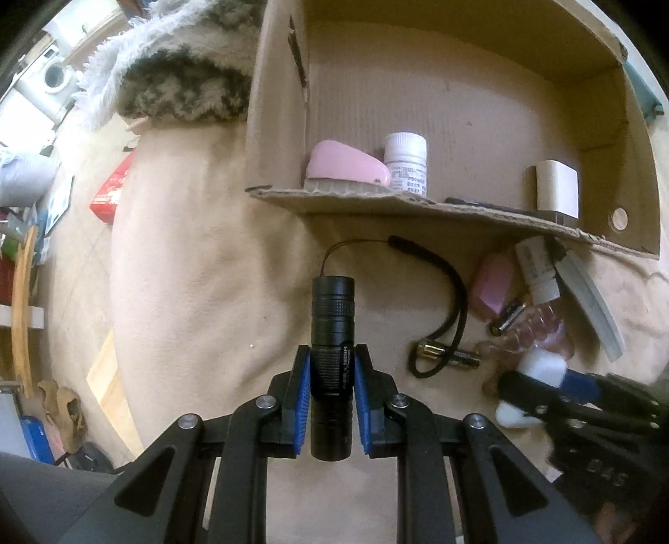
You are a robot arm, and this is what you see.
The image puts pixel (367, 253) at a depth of 14.8 centimetres.
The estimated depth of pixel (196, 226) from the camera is 15.1 centimetres.
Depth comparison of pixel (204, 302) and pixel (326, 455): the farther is pixel (204, 302).
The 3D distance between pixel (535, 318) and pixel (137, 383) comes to 28.6 centimetres.
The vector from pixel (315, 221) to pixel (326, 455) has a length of 12.7 centimetres.
